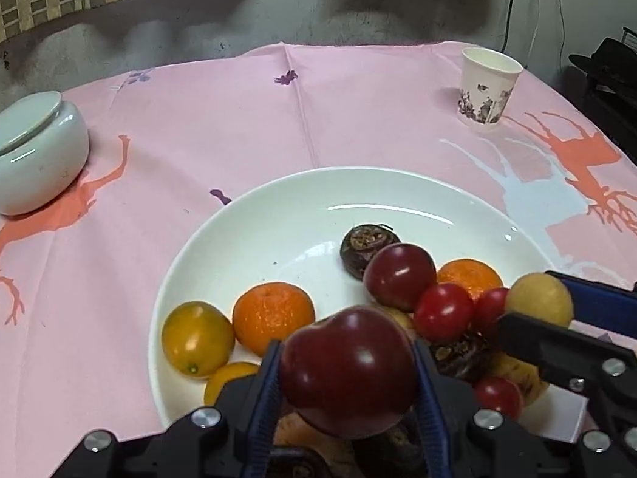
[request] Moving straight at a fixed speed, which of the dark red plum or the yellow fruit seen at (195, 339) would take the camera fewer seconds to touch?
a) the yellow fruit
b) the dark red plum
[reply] b
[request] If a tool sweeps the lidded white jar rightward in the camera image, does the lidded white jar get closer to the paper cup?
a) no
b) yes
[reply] b
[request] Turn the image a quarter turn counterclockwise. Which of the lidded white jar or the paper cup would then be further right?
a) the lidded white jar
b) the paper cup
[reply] a
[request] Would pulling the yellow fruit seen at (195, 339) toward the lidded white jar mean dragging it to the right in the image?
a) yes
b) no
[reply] b
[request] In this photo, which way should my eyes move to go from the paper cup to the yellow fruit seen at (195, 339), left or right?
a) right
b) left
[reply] b
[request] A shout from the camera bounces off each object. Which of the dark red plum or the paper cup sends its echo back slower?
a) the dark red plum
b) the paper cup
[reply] b
